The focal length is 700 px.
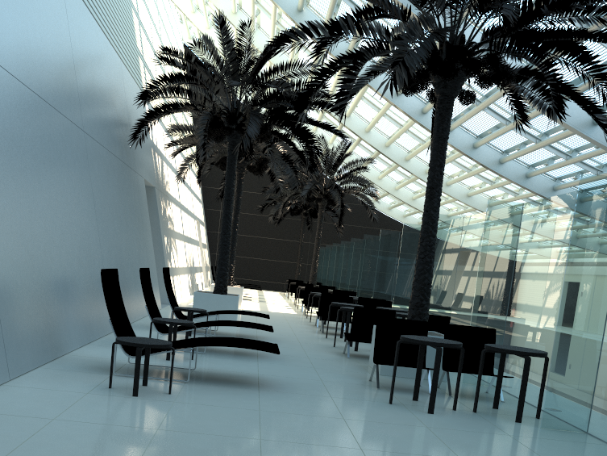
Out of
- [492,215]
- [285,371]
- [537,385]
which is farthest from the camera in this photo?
[492,215]

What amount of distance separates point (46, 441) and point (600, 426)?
5.41 m

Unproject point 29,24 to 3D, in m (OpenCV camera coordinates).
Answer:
(-3.50, -2.54, 9.48)

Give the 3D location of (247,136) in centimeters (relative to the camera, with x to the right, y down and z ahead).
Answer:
(-112, -177, 1458)

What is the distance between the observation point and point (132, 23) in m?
20.0

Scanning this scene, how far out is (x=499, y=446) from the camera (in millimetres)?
6143

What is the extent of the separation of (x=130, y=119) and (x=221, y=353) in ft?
27.8

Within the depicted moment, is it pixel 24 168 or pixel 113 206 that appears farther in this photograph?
pixel 113 206

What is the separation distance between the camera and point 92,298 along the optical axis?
1053 cm

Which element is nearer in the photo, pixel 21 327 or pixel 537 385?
pixel 21 327

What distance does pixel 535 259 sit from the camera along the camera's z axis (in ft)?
31.1

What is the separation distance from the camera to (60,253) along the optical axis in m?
9.16

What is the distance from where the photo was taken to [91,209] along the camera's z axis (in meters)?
11.4

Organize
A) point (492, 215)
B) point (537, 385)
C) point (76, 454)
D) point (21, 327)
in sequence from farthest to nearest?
point (492, 215), point (537, 385), point (21, 327), point (76, 454)

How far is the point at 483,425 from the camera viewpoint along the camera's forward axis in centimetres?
705

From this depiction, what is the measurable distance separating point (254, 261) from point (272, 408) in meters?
34.2

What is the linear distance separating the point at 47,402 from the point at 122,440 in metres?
1.31

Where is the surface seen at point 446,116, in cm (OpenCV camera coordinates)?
(207, -157, 1077)

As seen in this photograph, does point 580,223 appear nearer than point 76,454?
No

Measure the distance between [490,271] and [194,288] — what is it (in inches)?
762

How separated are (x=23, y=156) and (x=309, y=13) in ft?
51.4

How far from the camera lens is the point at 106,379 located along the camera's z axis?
7258 millimetres

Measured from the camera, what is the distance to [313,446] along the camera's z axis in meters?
5.38
